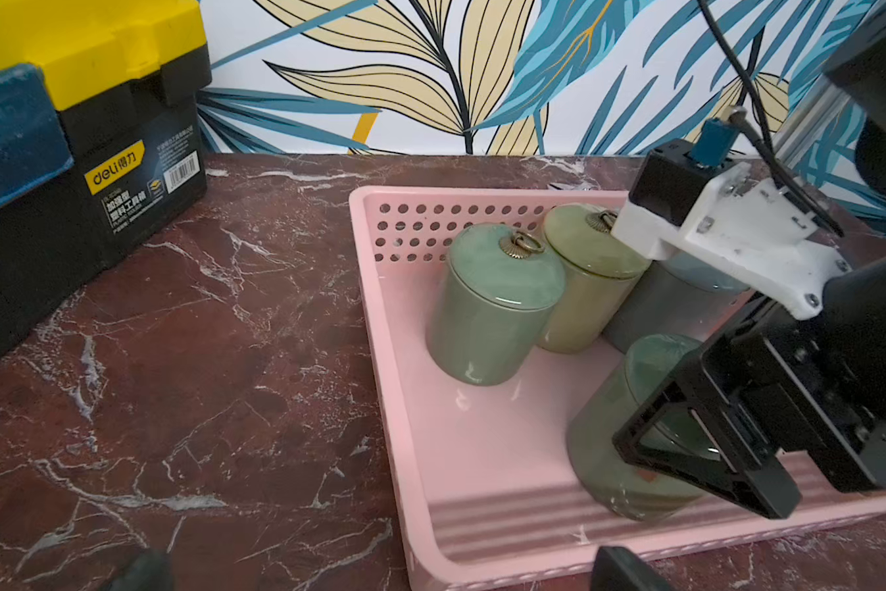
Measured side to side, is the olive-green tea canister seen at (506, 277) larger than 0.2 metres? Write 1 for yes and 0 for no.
0
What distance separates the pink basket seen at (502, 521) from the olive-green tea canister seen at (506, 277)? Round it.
My estimate is 14 centimetres.
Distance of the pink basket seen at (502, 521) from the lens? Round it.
It's 27 centimetres away.
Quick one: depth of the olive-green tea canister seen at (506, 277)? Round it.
I'd estimate 28 centimetres.
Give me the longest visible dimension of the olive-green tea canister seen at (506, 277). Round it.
Somewhere around 11 centimetres.
